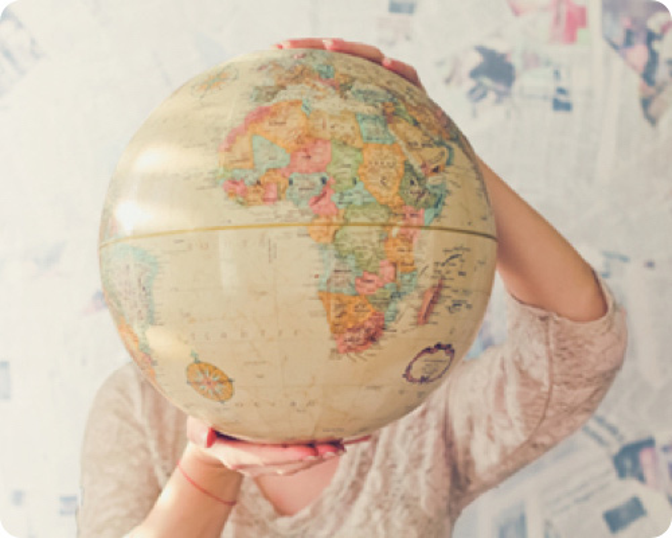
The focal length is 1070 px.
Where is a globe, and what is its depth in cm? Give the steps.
Pixel: (297, 246)
Edge pixels: (152, 383), (440, 109)
Span in pixels = √((440 − 152)² + (383 − 109)²) = 398 px
Physical span ≈ 30.5 cm
Depth = focal length × physical span / span in pixels = 1070 × 30.5 / 398 = 82.0 cm
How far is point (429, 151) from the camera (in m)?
0.84
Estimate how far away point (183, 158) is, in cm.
82.4
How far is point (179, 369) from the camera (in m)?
0.85
